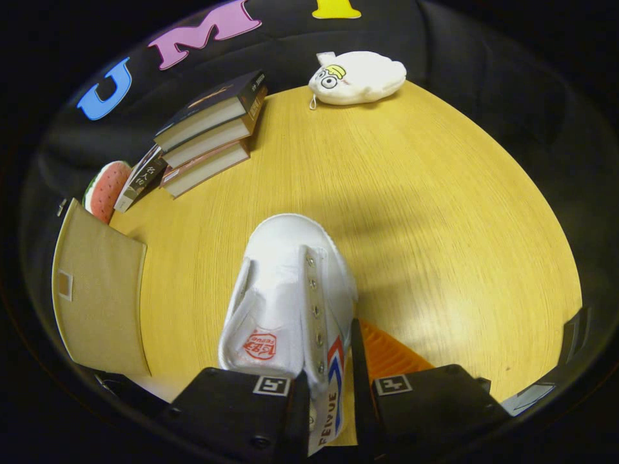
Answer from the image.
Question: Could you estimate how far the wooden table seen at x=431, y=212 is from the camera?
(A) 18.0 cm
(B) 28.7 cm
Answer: (A)

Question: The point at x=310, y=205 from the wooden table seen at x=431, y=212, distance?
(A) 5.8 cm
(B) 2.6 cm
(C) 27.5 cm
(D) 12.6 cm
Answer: (D)

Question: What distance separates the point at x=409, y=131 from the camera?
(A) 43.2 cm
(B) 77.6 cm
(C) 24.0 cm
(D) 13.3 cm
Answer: (C)

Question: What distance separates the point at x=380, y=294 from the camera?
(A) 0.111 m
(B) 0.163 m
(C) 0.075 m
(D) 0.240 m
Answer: (B)

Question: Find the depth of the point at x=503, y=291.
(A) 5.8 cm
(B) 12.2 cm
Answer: (B)

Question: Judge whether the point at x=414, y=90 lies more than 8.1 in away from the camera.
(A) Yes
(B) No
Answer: (A)

